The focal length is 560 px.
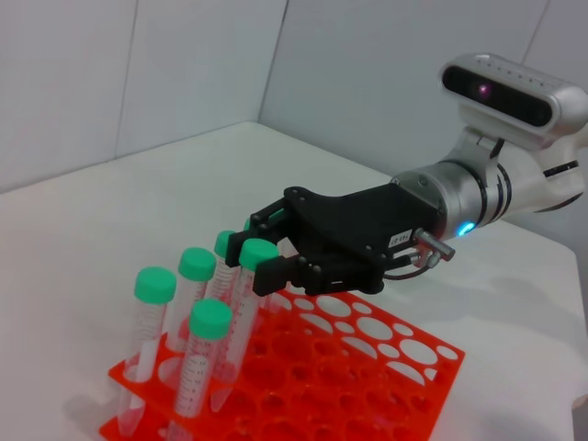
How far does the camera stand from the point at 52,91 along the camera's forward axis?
0.55m

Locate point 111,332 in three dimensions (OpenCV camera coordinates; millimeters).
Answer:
(-128, 79, 408)

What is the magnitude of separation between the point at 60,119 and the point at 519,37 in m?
0.65

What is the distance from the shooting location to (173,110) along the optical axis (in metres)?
0.75

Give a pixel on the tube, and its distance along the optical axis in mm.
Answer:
(258,253), 303 mm

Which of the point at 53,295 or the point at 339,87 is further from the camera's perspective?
the point at 339,87

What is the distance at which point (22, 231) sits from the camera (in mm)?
486

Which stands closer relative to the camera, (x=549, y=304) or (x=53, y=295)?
(x=53, y=295)

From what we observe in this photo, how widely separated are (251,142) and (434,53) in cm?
31.5

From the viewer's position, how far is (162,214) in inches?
23.19

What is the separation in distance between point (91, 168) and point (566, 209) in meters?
0.69

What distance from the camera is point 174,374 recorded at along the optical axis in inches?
12.21

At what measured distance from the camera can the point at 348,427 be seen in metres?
0.34

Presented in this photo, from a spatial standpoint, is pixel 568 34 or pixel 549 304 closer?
pixel 549 304

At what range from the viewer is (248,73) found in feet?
2.93

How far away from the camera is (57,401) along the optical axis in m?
0.34

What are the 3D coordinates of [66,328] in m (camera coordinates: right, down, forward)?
(-0.156, 0.074, 0.398)

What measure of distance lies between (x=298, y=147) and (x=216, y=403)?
2.203ft
